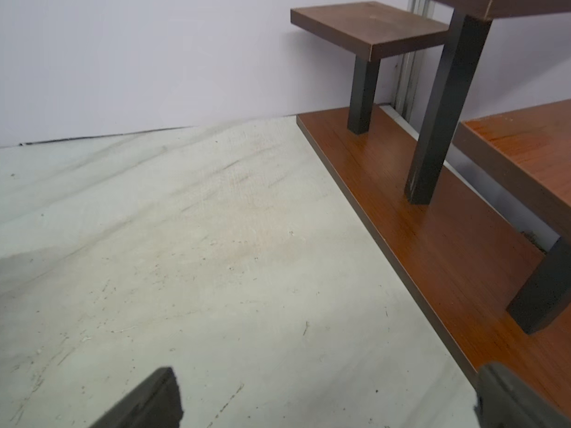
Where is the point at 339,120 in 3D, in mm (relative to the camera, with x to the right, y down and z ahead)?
(95, -149, 522)

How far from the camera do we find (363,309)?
28.2 centimetres

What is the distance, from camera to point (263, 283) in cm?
30.7

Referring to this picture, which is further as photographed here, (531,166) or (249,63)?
(249,63)

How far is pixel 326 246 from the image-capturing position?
0.34 meters

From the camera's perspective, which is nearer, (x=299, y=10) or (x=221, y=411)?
(x=221, y=411)

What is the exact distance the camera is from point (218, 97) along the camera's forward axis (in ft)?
1.68

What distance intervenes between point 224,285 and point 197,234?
0.243 ft

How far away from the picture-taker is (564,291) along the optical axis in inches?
8.28

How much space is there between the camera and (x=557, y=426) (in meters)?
0.06

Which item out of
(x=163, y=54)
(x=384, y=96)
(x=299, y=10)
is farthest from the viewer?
(x=384, y=96)

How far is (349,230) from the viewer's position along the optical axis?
1.155ft

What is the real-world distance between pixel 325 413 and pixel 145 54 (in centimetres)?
46.3

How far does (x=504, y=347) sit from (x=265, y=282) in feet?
0.70

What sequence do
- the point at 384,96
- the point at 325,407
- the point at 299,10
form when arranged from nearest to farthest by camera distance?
the point at 325,407 < the point at 299,10 < the point at 384,96

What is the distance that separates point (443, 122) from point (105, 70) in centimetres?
44.2

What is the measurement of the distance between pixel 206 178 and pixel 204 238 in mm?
104

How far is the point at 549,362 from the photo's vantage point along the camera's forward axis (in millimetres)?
229

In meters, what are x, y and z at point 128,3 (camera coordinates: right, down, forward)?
(-0.193, -0.247, 0.414)

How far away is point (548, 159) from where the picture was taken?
15.9 cm

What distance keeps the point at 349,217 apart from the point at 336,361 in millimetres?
162

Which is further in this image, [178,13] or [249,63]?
[249,63]

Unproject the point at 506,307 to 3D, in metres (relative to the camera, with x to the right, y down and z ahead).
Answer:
(0.202, 0.079, 0.261)
